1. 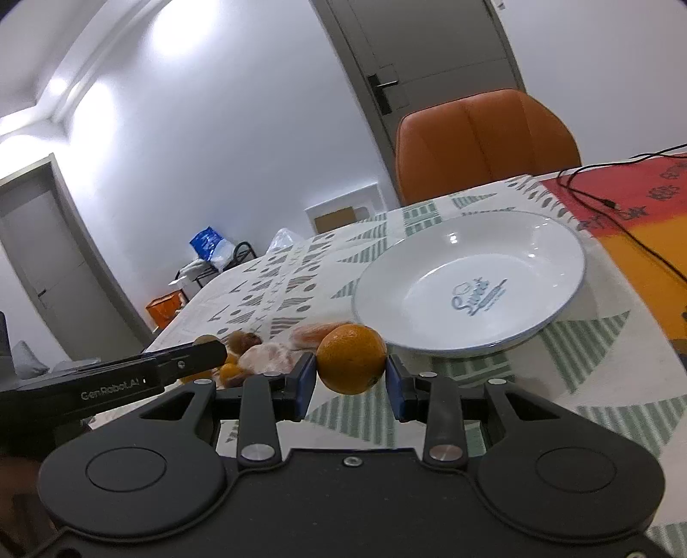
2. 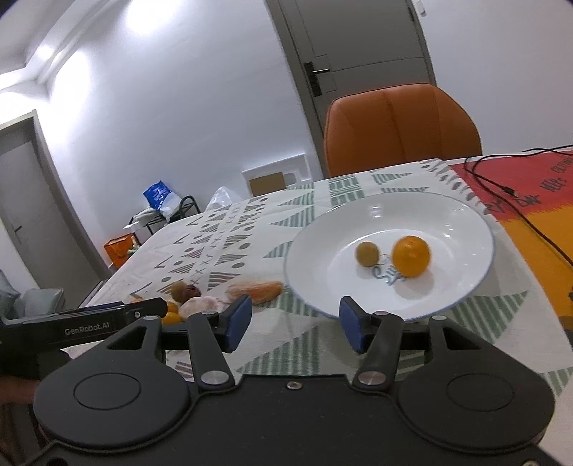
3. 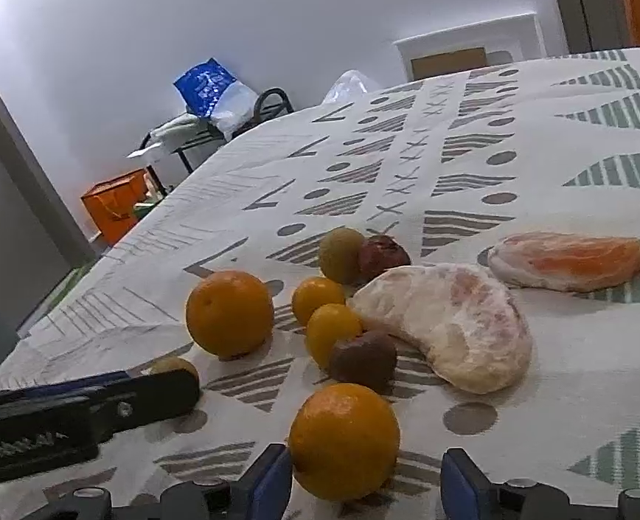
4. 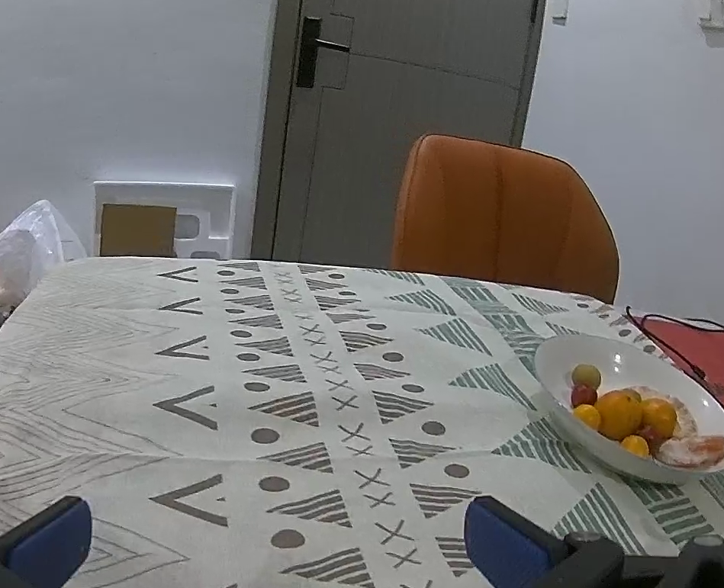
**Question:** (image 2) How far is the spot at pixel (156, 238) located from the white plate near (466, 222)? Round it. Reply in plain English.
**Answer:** I get 62cm.

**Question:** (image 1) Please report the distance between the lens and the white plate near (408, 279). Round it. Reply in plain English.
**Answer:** The white plate near (408, 279) sits about 32cm away.

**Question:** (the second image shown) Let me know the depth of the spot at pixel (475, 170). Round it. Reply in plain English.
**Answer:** Looks like 40cm.

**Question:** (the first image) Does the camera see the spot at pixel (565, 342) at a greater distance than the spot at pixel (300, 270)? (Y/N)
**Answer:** N

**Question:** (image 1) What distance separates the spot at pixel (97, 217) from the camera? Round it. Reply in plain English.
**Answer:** That's 211cm.

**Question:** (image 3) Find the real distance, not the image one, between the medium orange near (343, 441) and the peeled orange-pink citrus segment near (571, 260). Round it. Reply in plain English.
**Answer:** ~12cm

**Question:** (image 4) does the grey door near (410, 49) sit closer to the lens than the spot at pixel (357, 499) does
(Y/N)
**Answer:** N

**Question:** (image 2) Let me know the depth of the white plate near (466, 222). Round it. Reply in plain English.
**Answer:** The depth is 23cm.

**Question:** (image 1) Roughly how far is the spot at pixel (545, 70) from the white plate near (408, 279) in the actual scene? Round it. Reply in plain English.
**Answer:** Somewhere around 137cm.

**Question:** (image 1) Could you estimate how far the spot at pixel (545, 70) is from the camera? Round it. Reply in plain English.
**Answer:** Looks like 97cm.

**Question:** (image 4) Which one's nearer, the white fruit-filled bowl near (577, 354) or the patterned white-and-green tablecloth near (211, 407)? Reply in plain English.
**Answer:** The patterned white-and-green tablecloth sits closer.

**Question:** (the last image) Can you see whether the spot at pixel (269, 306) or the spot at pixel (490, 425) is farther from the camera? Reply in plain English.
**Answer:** The spot at pixel (269, 306) is deeper.

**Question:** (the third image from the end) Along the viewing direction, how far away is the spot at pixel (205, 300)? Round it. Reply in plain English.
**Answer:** Roughly 28cm.

